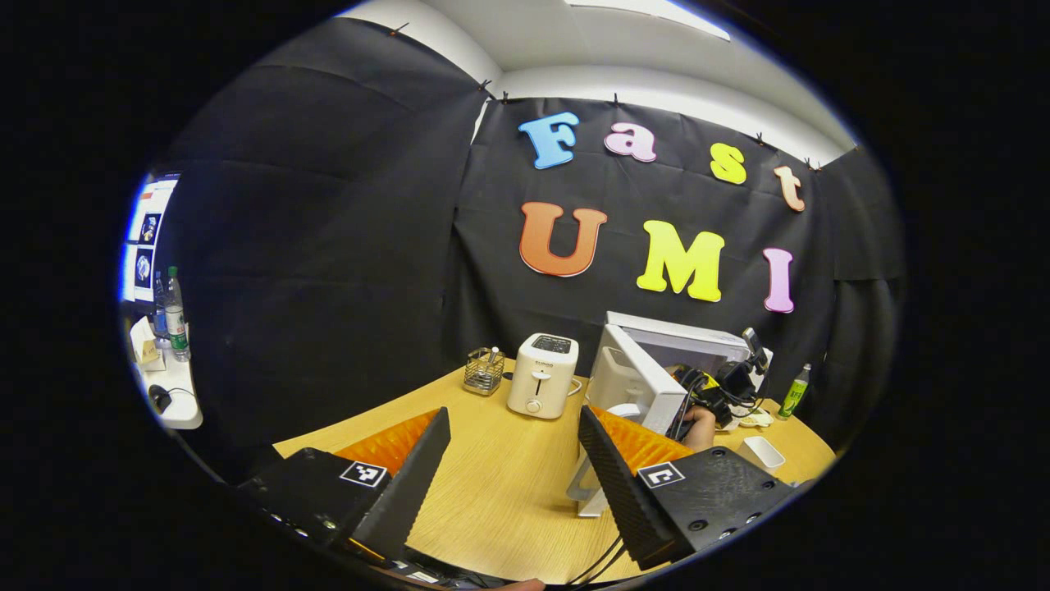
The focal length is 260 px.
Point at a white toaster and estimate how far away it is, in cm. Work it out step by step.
Location: (545, 364)
Endpoints: (514, 369), (571, 382)
Span in the image = √((571 − 514)² + (382 − 369)²) = 58 px
Real span ≈ 11.3 cm
Depth = focal length × real span / span in the image = 260 × 11.3 / 58 = 50.7 cm
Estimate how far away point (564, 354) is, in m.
0.495
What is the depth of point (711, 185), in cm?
74.7
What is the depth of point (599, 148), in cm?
85.2
